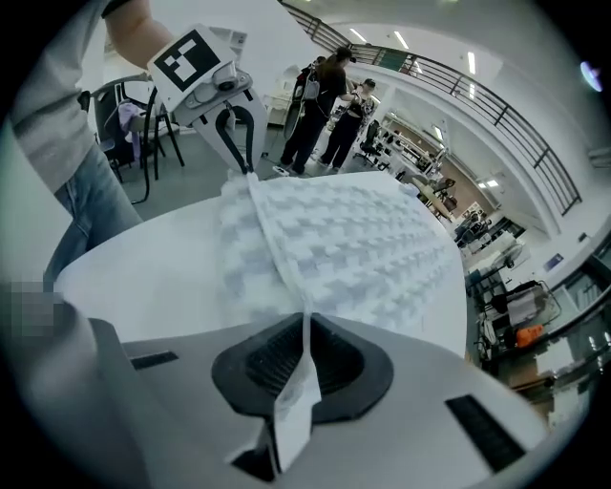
Camera-to-towel at pixel (344, 239) range (cm)? Tell me briefly. It's 23.0 centimetres away.
Need the closer of the surface at (391, 213) and the surface at (403, 316) to the camera. Tell me briefly. The surface at (403, 316) is in front.
How far away from the viewer does the surface at (305, 299) sit (cm)? Tell me briefly. It's about 15.3 centimetres away.
From the camera's point of view, how much farther is the surface at (316, 201) than the surface at (271, 261) (cm)? Tell me briefly. Depth difference is 10.4 centimetres.
what depth is the surface at (230, 193) at
(Unit: cm) Tell me briefly. Roughly 20.0 centimetres.
If you measured straight from the surface at (230, 193) to the towel at pixel (344, 239) with a ruler, what would you get (cm)? Tell me briefly. Around 19.4 centimetres.
Guess how far the surface at (284, 270) is from the lens. (Unit: cm) Tell me briefly. The camera is 16.2 centimetres from the surface at (284, 270).
